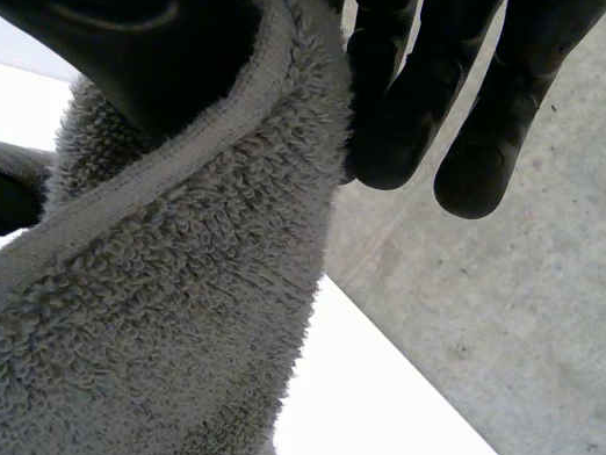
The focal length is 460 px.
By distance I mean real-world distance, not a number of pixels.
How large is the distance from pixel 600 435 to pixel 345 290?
0.414 m

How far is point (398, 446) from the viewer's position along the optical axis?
565mm

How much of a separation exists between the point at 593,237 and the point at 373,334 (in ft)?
1.135

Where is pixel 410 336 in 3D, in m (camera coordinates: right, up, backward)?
(0.172, -0.173, -0.728)

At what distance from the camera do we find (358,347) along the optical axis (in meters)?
0.675

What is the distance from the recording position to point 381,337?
0.733m

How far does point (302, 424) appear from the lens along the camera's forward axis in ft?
1.671

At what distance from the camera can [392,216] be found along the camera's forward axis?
741 millimetres

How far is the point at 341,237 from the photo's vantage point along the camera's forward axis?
0.793m

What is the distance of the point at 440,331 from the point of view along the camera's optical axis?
0.703 meters

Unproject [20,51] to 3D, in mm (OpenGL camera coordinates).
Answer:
(-450, 281, -737)

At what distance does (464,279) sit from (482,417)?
206mm

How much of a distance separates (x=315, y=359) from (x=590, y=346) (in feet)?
1.209

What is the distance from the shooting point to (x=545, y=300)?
623 millimetres

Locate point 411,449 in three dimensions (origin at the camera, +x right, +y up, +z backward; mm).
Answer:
(136, -278, -570)

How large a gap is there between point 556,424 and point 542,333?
0.125 m

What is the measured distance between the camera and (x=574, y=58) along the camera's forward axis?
593 millimetres

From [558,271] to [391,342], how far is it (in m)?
0.276
